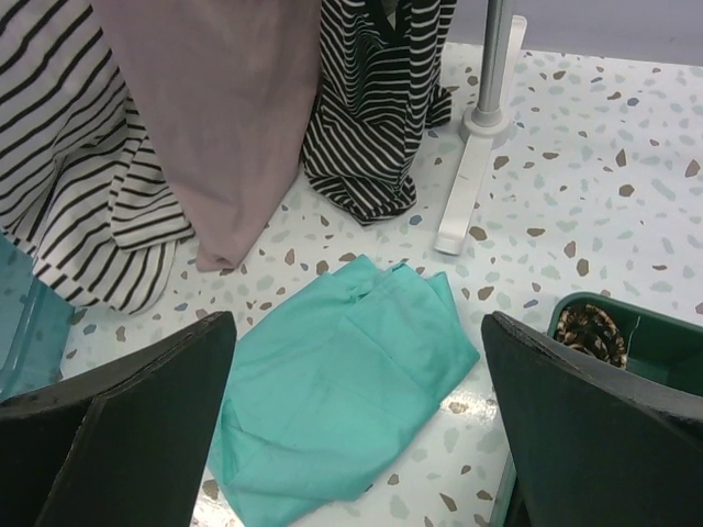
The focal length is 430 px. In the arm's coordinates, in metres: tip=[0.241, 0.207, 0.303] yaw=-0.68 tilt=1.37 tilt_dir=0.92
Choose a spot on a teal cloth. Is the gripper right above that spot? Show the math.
Teal cloth: pixel (341, 376)
Spot straight below the gripper: (402, 431)
Error right in the image ≈ -0.056 m
Error up in the image ≈ 0.051 m
Image right, in the arm's axes = (cos(yaw), sin(yaw)) = (cos(-0.68), sin(-0.68)) = (0.778, -0.629)
Image up, in the arm's axes = (-sin(yaw), cos(yaw)) = (0.629, 0.778)
Move = error right × image right + error up × image up = -0.056 × (0.778, -0.629) + 0.051 × (0.629, 0.778) = (-0.011, 0.075) m
Target = tip + move = (0.241, 0.207) + (-0.011, 0.075) = (0.230, 0.282) m
Length of the move = √((-0.011)² + 0.075²) = 0.076 m
Lined up (within 0.02 m)? 0.076 ≥ 0.02, so no
